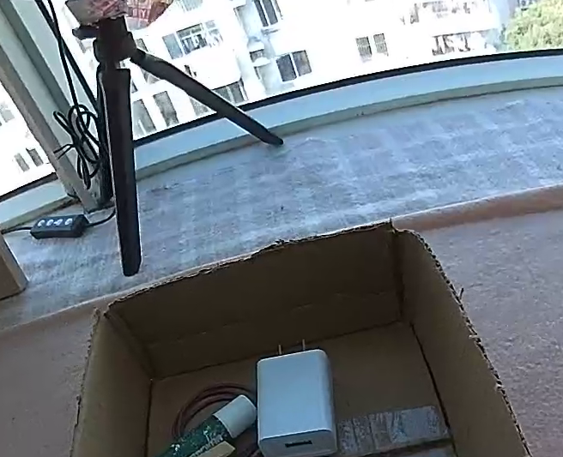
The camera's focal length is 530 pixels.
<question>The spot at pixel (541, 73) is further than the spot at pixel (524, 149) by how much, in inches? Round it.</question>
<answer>3</answer>
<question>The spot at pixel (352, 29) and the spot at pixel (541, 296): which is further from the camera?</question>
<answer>spot at pixel (352, 29)</answer>
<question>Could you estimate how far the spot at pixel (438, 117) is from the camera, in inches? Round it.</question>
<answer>19</answer>
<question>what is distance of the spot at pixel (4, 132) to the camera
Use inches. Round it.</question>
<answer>20</answer>
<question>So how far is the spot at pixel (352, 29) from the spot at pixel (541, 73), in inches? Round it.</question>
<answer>8</answer>
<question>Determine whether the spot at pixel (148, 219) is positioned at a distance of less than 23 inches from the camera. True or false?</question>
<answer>True</answer>
